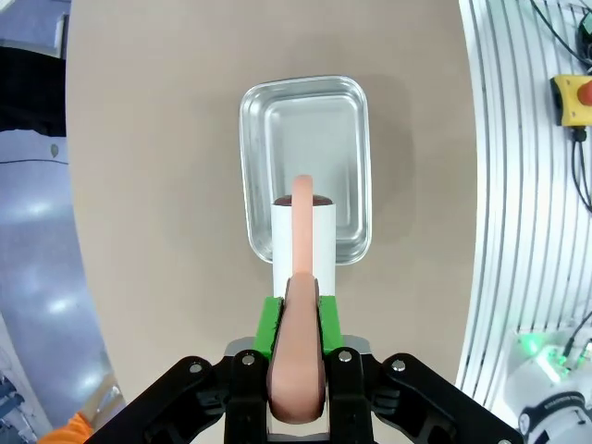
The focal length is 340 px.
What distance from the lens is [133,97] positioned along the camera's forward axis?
0.41 m

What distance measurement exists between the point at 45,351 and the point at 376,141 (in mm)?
2700

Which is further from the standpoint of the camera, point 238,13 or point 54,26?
point 54,26

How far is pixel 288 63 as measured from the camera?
35.4 cm

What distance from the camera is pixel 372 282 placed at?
38.5cm

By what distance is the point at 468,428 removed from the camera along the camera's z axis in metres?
0.07

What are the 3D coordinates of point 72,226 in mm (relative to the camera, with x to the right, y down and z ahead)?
(-1202, -6, 1545)

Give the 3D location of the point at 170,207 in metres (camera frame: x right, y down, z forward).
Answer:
(-0.167, -0.026, 0.430)

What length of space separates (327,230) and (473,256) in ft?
0.75

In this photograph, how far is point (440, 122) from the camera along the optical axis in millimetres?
328

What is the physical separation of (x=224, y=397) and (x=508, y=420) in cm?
69.6

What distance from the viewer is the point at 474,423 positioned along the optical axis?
0.08 metres

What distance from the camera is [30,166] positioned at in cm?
155.8

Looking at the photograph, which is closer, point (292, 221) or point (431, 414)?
point (431, 414)

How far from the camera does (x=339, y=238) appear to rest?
1.240 feet

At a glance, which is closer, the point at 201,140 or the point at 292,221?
the point at 292,221

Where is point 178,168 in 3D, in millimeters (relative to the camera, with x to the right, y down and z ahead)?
(-151, -76, 415)

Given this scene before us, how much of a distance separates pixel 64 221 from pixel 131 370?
145.6 centimetres

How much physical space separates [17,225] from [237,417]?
8.048ft

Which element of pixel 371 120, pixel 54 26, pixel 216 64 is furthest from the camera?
pixel 54 26

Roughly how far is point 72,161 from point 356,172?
0.45m

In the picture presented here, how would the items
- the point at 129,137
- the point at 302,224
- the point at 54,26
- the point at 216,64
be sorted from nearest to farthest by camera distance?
the point at 302,224 → the point at 216,64 → the point at 129,137 → the point at 54,26

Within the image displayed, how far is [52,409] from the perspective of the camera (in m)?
2.12
